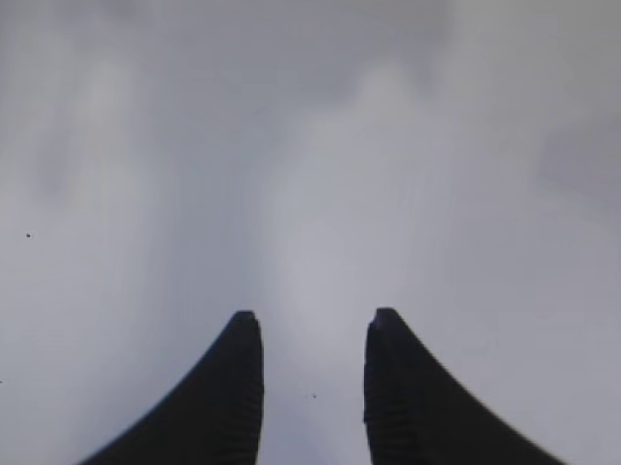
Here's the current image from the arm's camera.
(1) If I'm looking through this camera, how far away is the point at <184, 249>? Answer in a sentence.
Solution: I'd estimate 269 mm.
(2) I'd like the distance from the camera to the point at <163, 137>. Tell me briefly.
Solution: 258 mm or so.
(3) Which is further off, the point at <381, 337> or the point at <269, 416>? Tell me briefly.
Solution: The point at <269, 416>.
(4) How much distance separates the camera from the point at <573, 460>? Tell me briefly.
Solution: About 296 mm from the camera.
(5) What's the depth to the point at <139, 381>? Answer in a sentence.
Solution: It's about 283 mm away.
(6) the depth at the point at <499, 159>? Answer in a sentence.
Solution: The point at <499, 159> sits about 263 mm away.
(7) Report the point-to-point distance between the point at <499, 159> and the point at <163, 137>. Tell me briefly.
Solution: Best guess: 156 mm.
